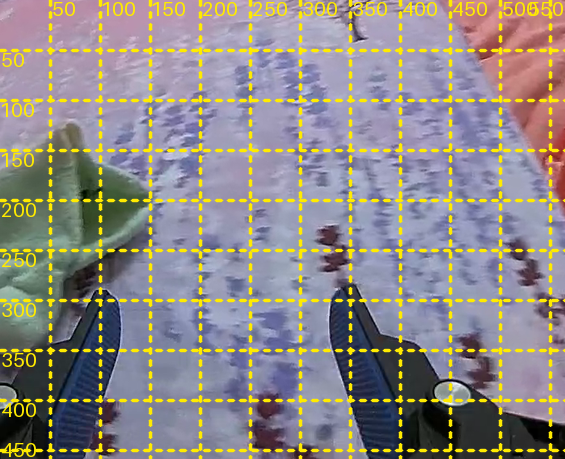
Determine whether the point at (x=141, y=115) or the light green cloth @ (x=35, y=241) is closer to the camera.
the light green cloth @ (x=35, y=241)
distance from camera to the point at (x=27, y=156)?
about 16.5 cm
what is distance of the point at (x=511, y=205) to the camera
about 17.8 cm
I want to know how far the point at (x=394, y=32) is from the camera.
about 25.7 cm
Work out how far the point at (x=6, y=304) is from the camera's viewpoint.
about 15.1 cm
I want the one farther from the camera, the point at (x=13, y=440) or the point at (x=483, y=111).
the point at (x=483, y=111)
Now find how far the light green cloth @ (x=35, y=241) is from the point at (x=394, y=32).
about 21.1 cm
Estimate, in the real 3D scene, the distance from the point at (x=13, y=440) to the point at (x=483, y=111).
about 21.7 cm
